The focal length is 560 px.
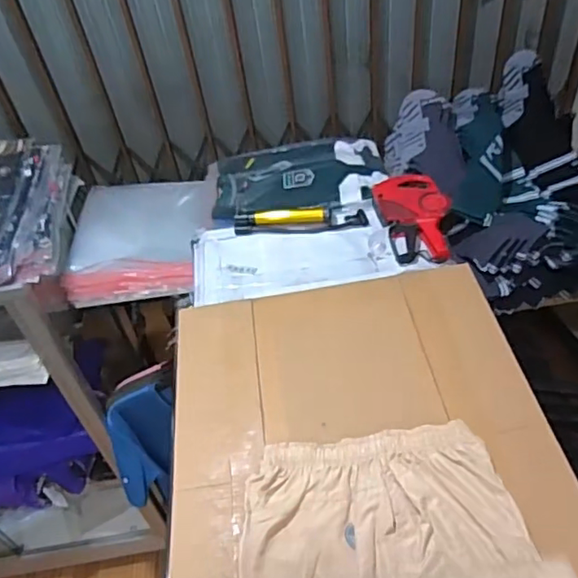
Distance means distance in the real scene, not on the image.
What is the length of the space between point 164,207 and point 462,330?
84.8 cm

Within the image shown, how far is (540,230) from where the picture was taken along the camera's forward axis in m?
0.966

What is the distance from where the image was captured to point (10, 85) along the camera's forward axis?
2.120 metres

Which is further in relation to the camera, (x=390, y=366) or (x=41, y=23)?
(x=41, y=23)

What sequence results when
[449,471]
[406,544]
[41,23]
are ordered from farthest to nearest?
[41,23], [449,471], [406,544]

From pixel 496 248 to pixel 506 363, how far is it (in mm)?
263

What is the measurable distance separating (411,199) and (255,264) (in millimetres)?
311

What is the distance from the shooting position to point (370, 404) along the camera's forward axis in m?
0.778

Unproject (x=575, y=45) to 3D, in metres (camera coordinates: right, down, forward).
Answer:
(0.988, -0.788, 2.053)

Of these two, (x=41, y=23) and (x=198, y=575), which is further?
(x=41, y=23)

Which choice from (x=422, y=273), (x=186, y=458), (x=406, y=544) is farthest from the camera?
(x=422, y=273)

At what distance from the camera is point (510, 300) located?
1039 millimetres

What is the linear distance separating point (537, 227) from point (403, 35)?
129.2cm

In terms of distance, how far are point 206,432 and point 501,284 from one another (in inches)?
22.50

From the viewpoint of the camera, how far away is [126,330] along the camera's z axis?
4.906ft

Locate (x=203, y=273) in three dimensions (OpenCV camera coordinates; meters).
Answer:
(-0.149, -0.012, 1.074)

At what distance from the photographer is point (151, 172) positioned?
2.267 meters

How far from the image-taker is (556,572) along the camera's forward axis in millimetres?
445

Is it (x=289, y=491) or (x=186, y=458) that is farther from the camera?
(x=186, y=458)

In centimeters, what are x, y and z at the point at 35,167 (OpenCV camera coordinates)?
(-48.1, -21.1, 119.7)

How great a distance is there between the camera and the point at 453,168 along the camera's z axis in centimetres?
114.4

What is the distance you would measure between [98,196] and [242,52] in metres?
0.895

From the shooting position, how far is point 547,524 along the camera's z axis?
59.4cm
